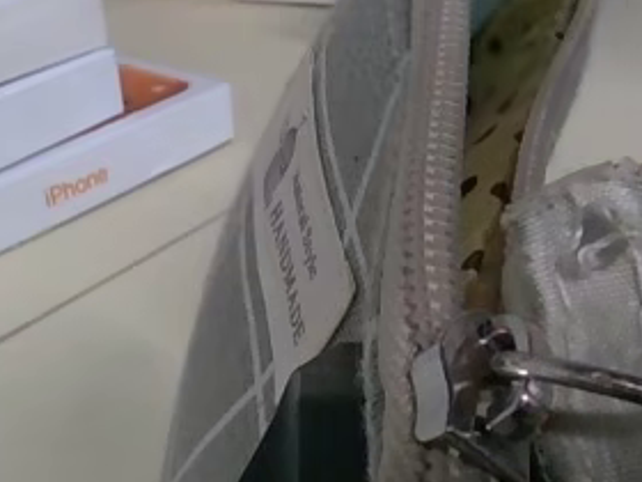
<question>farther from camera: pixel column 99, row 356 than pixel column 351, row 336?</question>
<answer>Yes</answer>
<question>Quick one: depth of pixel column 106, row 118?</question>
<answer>351 mm or so.</answer>
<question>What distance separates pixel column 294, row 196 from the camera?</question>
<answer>I'd estimate 123 mm.</answer>
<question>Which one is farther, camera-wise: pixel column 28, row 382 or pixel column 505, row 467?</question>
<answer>Looks like pixel column 28, row 382.</answer>
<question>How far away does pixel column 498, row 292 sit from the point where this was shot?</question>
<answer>It's about 74 mm away.</answer>
